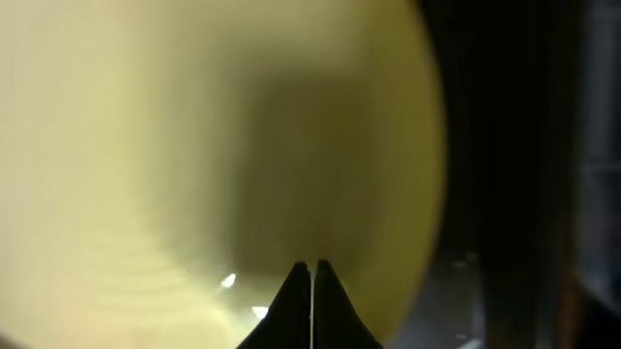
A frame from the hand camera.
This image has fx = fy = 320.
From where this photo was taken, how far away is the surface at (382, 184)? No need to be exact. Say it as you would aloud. ten centimetres
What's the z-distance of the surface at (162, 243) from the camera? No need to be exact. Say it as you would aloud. ten centimetres
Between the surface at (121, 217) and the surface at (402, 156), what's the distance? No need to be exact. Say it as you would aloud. nine centimetres
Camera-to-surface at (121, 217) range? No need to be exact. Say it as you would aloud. ten centimetres
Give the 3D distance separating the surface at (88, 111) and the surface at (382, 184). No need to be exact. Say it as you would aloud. ten centimetres
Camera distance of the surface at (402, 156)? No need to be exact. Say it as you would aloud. ten centimetres
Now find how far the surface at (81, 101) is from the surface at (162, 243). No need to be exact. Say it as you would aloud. five centimetres
